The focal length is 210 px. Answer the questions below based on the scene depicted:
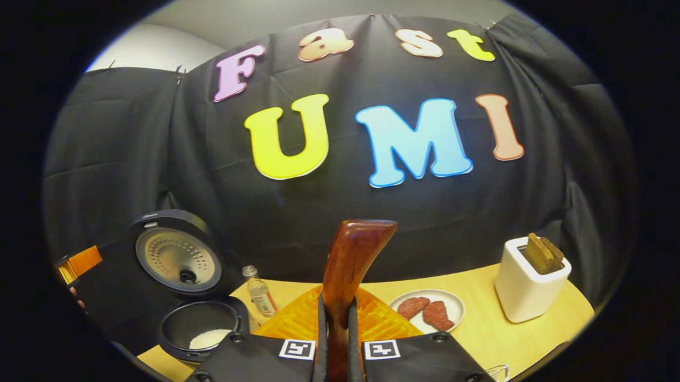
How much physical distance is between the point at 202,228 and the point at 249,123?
0.574 metres

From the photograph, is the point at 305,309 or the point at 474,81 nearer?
the point at 305,309

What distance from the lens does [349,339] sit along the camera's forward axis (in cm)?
6.4

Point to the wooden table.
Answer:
(480, 340)

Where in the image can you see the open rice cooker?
[199,331]

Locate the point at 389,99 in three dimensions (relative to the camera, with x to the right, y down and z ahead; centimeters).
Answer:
(18.2, -38.0, 64.3)

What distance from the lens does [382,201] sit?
2.186 ft

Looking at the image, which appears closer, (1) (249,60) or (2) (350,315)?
(2) (350,315)

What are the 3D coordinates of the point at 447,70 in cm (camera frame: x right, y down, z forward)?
(45.0, -58.1, 59.6)

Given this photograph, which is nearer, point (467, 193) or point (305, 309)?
point (305, 309)

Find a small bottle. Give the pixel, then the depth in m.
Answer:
(260, 293), 0.455 m

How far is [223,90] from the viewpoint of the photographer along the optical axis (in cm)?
73.4

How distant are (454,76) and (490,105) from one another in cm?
20.1

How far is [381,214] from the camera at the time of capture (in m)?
0.669

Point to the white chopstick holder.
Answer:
[524, 287]

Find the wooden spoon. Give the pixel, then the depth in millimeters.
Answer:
(352, 256), 85 millimeters

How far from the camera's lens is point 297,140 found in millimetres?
690

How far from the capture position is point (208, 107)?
0.742 meters

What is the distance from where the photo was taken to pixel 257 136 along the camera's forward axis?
2.296ft

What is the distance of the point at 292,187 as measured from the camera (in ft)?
2.303

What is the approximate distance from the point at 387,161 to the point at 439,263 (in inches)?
18.43

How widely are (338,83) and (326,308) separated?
2.587 feet
